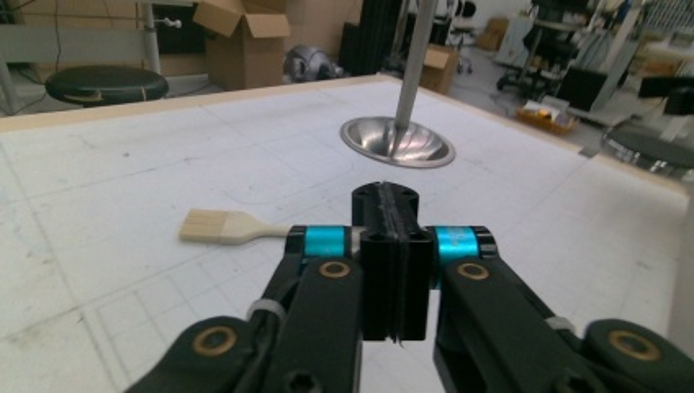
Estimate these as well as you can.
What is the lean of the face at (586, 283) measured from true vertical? 90 degrees
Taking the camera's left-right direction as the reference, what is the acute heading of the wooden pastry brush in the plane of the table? 5 degrees
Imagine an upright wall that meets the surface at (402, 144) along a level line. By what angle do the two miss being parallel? 82 degrees
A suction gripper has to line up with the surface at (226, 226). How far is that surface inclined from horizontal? 2 degrees
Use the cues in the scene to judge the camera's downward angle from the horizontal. 32 degrees
